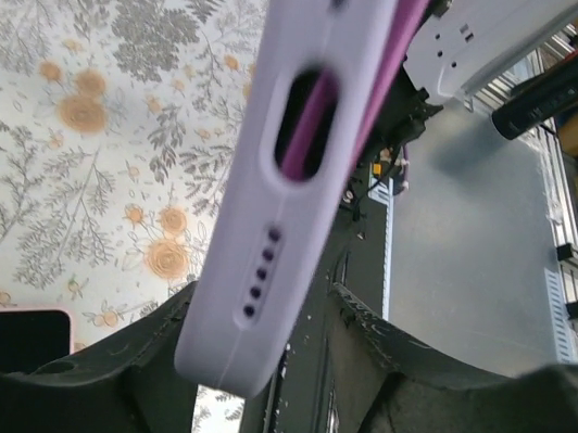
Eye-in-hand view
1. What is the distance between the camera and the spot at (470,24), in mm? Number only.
423
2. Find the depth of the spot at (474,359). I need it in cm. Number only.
55.6
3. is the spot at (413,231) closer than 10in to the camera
no
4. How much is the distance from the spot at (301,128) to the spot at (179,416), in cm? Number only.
8.7
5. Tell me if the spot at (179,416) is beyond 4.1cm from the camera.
yes
